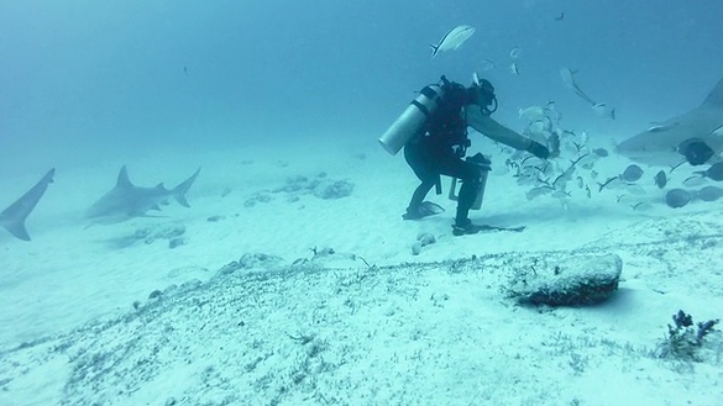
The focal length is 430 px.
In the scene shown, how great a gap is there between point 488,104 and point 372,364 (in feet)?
22.0

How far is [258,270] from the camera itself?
7.80m

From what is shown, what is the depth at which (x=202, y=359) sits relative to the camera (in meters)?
3.85

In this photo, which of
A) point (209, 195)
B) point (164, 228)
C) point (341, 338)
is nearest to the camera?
point (341, 338)

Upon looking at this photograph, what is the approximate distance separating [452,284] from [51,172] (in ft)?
41.6

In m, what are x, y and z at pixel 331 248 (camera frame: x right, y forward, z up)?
(-0.67, 9.56, -1.03)

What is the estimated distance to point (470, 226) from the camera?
30.7ft

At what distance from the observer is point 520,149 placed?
9.29 metres

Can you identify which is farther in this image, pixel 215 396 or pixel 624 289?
pixel 624 289

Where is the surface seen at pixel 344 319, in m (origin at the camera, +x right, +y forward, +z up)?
(-0.16, 4.02, -1.10)

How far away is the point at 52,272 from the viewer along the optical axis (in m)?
11.8

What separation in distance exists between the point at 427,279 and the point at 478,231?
15.8ft

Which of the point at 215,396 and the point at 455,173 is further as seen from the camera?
the point at 455,173

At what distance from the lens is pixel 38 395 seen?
4.31 meters

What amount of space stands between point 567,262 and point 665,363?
1.29m

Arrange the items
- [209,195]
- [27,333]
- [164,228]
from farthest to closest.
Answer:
[209,195]
[164,228]
[27,333]

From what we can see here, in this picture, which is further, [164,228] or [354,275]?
[164,228]

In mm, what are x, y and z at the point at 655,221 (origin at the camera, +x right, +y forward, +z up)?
(5587, 8053, -354)

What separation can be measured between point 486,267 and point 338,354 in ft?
7.95

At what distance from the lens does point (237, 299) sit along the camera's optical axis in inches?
199

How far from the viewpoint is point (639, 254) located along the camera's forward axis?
508cm

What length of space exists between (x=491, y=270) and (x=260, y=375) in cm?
280

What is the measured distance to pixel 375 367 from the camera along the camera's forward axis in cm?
318
